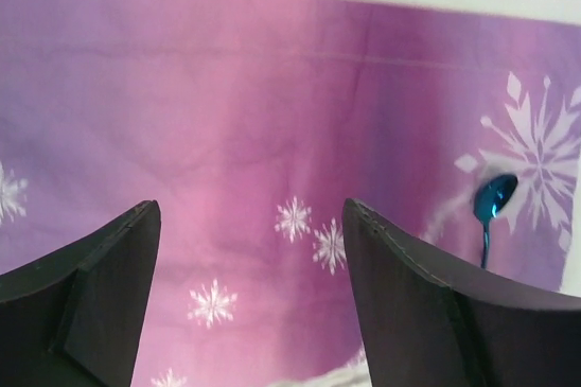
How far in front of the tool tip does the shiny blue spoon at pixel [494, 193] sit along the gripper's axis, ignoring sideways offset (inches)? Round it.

Roughly 6 inches.

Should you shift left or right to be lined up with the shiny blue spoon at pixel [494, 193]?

Right.

